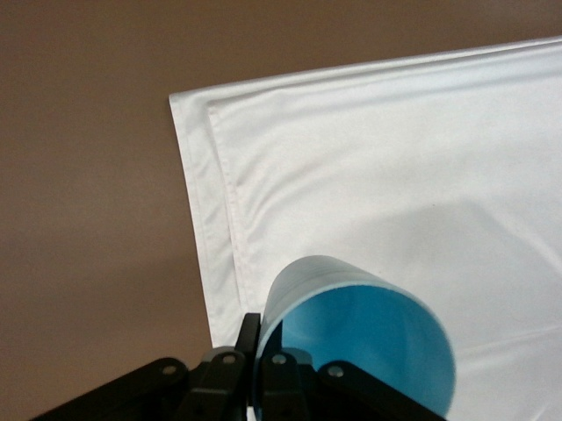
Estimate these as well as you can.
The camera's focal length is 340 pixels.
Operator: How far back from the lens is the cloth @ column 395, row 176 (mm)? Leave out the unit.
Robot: 402
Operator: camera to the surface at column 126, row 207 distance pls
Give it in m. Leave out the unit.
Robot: 0.399
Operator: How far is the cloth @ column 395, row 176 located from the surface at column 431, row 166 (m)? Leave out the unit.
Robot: 0.045
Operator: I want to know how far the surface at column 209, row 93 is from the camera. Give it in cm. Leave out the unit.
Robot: 38.4
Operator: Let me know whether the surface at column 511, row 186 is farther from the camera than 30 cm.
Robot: Yes.
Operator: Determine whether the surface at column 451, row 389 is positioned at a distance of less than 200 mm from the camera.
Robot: Yes.
